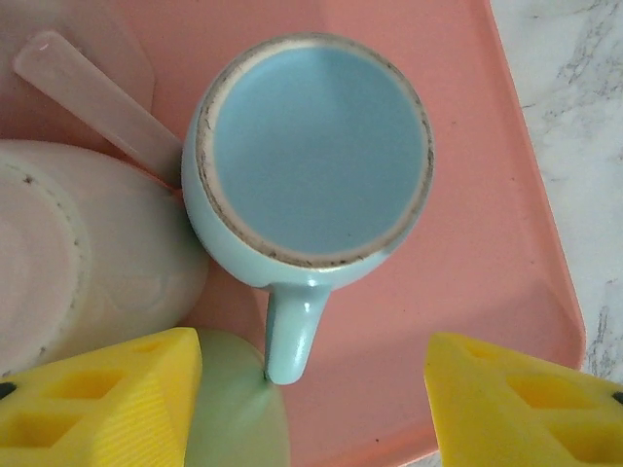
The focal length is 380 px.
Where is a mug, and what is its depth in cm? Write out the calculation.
Position in the image: (308, 158)
Edge pixels: (226, 270), (384, 59)
Size in the image = √((384 - 226)² + (270 - 59)²) = 264 px
Physical size ≈ 6.6 cm
Depth = focal length · physical size / size in the image = 380 · 6.6 / 264 = 9.5 cm
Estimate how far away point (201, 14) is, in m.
0.19
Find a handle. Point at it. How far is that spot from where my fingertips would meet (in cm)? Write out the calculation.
Where the fingertips would meet: at (314, 350), depth ≈ 9.5 cm
Handle: at (295, 305), depth ≈ 10.1 cm
Forward = object depth - fingertip depth = 10.1 - 9.5 = 0.6 cm
Right of the fingertips ≈ -0.5 cm
Down from the fingertips ≈ -1.0 cm
Total distance = √(forward² + right² + down²) = √(0.6² + (-0.5)² + (-1.0)²) = 1.3 cm
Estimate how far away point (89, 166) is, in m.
0.10
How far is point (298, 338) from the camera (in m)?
0.11
